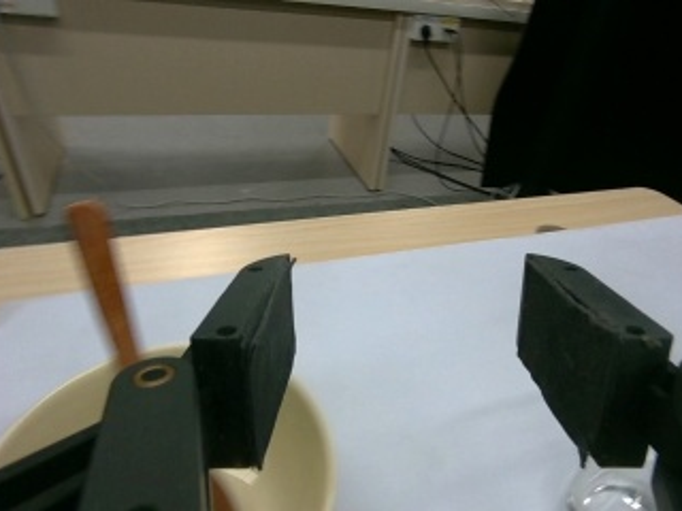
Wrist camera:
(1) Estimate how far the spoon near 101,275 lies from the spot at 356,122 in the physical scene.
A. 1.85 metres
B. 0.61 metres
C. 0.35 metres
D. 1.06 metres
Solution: A
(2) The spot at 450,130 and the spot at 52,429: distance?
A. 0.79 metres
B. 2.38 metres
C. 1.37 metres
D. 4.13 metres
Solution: B
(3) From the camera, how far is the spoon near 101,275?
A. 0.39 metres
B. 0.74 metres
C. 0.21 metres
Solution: C
